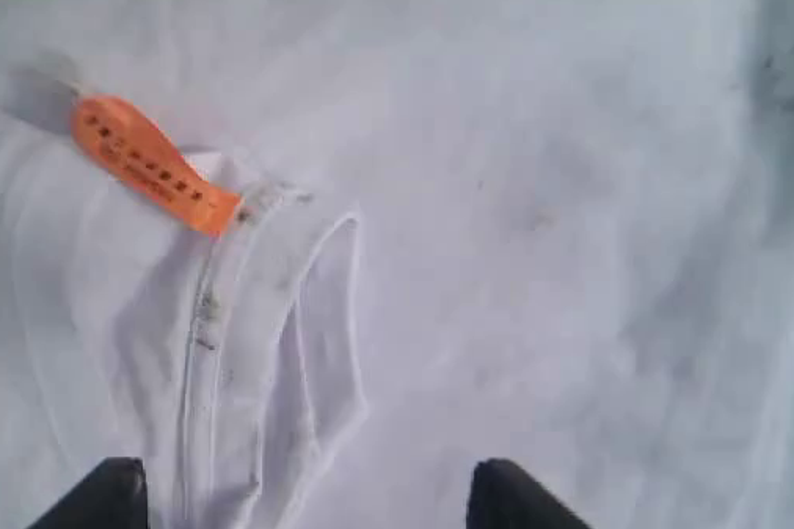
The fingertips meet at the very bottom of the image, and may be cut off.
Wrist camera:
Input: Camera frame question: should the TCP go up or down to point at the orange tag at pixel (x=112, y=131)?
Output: up
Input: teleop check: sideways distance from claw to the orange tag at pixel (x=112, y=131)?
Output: left: 5.6cm
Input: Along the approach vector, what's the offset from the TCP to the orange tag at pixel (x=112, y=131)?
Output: 13.3cm
